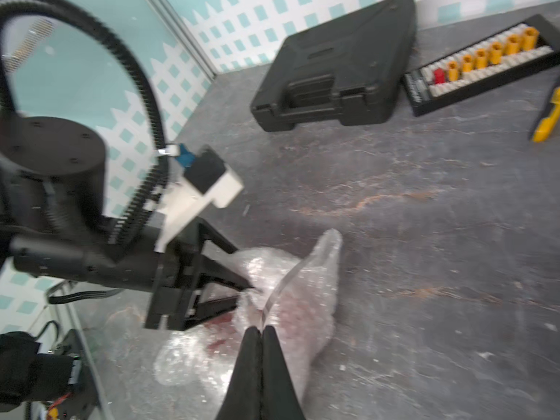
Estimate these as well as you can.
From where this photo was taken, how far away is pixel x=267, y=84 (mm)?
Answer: 458 millimetres, roughly.
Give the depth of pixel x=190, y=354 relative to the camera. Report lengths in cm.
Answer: Pixel x=190, y=354 sits about 22.2 centimetres away.
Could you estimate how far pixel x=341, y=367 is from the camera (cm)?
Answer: Its depth is about 25.3 centimetres.
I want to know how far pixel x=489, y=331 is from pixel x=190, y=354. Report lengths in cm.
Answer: Roughly 25.7 centimetres.
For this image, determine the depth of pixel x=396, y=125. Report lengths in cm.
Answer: Approximately 35.8 centimetres.
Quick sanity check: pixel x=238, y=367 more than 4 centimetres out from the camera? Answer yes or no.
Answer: yes
